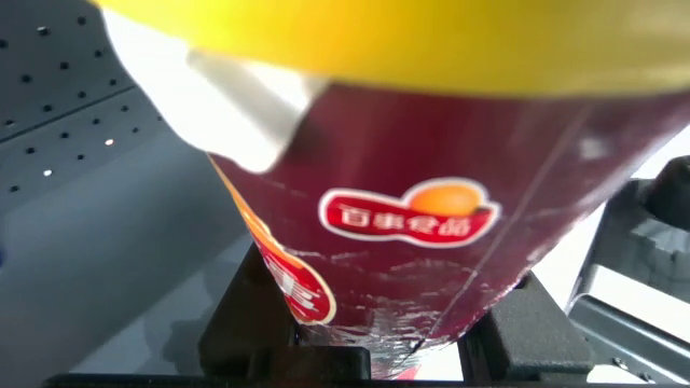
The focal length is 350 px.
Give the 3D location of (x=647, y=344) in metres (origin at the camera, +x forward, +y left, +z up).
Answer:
(0.376, -0.326, -0.158)

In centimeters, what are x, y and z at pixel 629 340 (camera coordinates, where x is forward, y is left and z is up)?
(38.3, -31.2, -15.6)

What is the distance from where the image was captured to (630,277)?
42.6 cm

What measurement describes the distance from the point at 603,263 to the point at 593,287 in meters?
0.054

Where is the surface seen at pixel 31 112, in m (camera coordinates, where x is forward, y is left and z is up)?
(0.253, 0.229, 0.063)

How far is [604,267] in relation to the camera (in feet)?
1.411

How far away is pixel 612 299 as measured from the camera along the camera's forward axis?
1.325 feet

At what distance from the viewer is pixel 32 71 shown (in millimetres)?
242

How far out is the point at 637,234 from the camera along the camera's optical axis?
1.554 ft

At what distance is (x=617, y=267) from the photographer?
43.8 cm

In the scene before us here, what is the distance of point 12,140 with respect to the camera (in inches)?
9.86

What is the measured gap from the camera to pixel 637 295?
40.6cm

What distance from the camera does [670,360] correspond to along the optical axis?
367 millimetres
